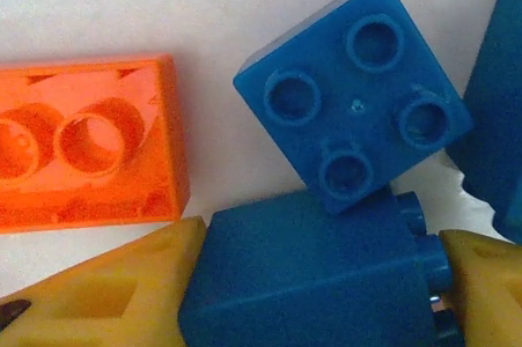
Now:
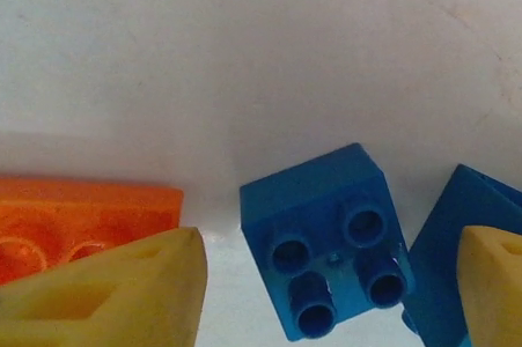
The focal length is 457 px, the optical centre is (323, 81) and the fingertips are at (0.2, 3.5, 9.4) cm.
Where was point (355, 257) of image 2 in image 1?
[382, 97]
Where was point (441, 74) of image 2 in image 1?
out of view
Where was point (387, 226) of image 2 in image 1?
[404, 40]
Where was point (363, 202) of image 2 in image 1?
[366, 14]
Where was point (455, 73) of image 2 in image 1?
out of view
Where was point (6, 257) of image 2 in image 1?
out of view
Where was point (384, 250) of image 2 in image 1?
[413, 79]
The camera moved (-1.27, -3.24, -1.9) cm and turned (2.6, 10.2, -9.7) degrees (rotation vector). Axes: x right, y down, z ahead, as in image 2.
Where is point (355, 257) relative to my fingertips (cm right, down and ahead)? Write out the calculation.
Match in image 1: (382, 97)
Lens distortion: small
Without the rotation = (382, 97) rotated by (-2.6, -10.2, 9.7) degrees = (295, 120)
Parallax in y = 120 - 257 = -137 px
Pixels from centre = 120 - 81 = 39 px
Depth = (focal length × move down - pixels from centre × move ahead) / parallax = (457 × (-3.24) - 39 × (-1.9)) / (-137) = (-1480.68 - (-74.1)) / (-137) = -1406.58 / (-137) = 10.3 cm
Right of the camera = (x - centre x) × depth / focal length = (355 - 323) × 10.3 / 457 = 0.7 cm
Down from the camera = (y - centre y) × depth / focal length = (257 - 81) × 10.3 / 457 = 4.0 cm
From the fingertips = (right, down, depth) - fingertips = (0.7, 4.0, 10.3) - (0.2, 3.5, 9.4) = (0.5, 0.5, 0.9) cm
Between the fingers? maybe
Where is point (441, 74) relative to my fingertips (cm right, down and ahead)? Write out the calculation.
Match in image 1: out of view, so can't triangulate
Depth by eye ≈ 11.5 cm
Right of the camera = (x - centre x) × depth / focal length = (441 - 323) × 11.5 / 457 = 3.0 cm
Down from the camera = (y - centre y) × depth / focal length = (74 - 81) × 11.5 / 457 = -0.2 cm
From the fingertips = (right, down, depth) - fingertips = (3.0, -0.2, 11.5) - (0.2, 3.5, 9.4) = (2.8, -3.7, 2.1) cm
Between the fingers? no
